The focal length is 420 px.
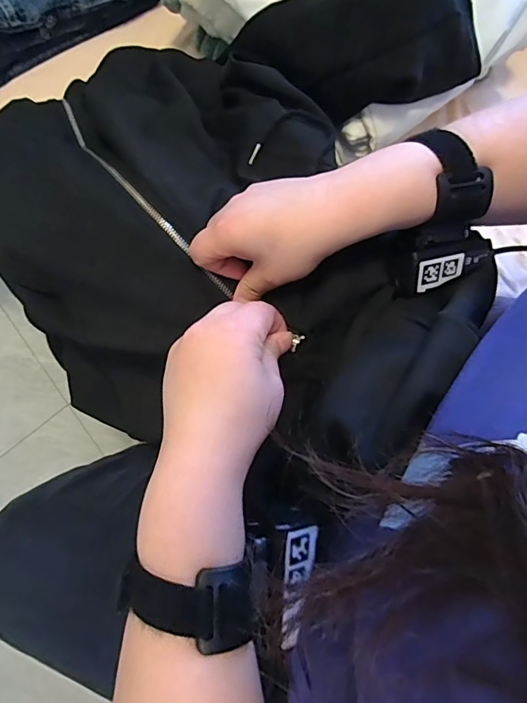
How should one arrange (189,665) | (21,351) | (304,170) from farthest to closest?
(21,351) → (304,170) → (189,665)

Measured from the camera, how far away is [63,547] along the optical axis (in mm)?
408

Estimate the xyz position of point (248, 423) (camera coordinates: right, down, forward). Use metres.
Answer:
(-0.010, 0.036, 0.241)

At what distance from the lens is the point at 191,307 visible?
13.12 inches

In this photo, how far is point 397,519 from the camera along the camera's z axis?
0.673 ft

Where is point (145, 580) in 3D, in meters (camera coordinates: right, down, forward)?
(-0.061, 0.112, 0.227)

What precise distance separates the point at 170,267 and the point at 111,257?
49 millimetres

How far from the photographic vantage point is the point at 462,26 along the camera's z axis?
0.389 meters

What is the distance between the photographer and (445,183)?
0.870 ft

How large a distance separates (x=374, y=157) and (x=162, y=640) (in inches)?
11.51

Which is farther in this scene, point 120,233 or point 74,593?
point 74,593

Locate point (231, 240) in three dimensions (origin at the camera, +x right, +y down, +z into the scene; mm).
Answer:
(-24, -80, 287)

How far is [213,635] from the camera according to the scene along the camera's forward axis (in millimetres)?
219

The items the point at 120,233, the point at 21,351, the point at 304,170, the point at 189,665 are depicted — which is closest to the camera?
the point at 189,665

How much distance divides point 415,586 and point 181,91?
45.0 centimetres

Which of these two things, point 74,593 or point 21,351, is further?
point 21,351

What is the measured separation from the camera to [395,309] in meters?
0.312

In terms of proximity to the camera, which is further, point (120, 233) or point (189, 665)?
point (120, 233)

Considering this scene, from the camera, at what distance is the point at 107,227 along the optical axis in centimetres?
31.9

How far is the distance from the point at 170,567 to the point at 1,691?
940mm

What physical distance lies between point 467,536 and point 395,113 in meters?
0.416

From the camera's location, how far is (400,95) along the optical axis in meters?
0.416

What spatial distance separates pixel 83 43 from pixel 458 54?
1.584 ft
